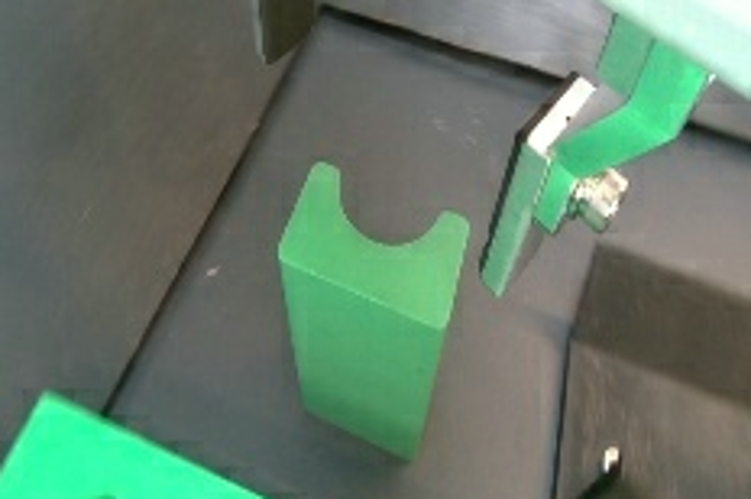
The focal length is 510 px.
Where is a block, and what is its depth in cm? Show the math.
Pixel: (370, 322)
Edge pixels: (285, 292), (446, 330)
Size in the image = sqrt((446 - 285)^2 + (330 - 292)^2) = 165 px
Actual size ≈ 5.8 cm
Distance from the camera = focal length * actual size / size in the image = 510 * 5.8 / 165 = 17.9 cm
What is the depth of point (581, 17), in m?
0.34
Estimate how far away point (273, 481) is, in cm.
23.6
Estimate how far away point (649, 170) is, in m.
0.32
